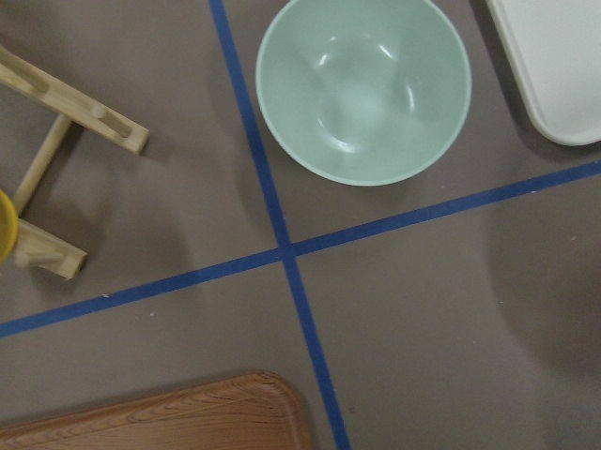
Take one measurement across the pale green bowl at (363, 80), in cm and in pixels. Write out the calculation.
Actual size ≈ 13.1 cm
Edge pixels: (257, 92), (470, 92)
Apparent size = 470 - 257 = 213 px
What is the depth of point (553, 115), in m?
0.321
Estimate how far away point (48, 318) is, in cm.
31.8
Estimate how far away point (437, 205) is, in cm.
32.4
